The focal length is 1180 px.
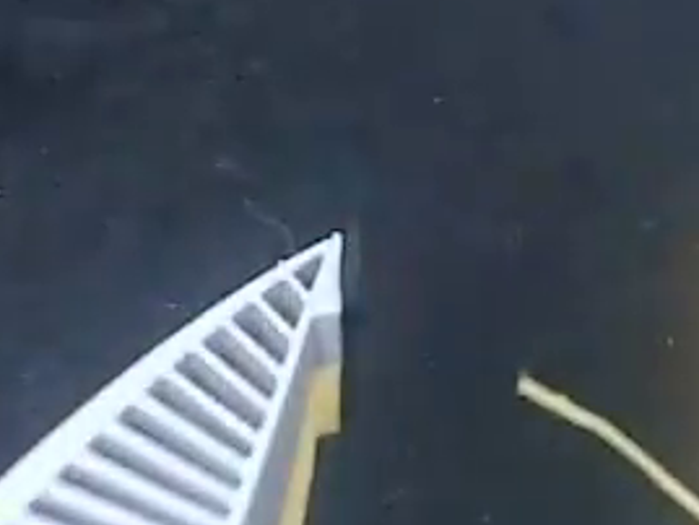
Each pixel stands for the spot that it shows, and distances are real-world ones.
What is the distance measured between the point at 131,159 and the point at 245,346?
9.8cm

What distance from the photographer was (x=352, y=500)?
19.5 centimetres

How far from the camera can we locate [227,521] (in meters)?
0.099

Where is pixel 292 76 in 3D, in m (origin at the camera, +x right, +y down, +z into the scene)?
(-0.011, -0.034, 0.220)

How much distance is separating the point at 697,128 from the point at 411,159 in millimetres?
66

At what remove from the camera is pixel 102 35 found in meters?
0.212

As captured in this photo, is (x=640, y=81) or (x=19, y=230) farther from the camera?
(x=640, y=81)

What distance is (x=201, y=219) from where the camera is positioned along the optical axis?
0.205 metres

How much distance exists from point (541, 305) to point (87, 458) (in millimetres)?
129

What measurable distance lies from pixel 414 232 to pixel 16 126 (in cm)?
7.0

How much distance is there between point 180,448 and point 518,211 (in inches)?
5.12

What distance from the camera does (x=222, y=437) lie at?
0.106 meters

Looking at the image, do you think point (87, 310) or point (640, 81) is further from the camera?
point (640, 81)

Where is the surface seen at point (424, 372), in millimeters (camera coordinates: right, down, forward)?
(13, 19, 206)

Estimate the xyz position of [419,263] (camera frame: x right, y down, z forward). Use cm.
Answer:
(1.3, 0.0, 21.3)

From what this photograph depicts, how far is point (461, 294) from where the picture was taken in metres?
0.213

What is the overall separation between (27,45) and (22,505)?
0.421 ft

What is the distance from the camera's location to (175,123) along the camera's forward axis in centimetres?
21.0

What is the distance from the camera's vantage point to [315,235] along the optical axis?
0.210m

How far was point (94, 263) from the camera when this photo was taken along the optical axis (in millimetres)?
198
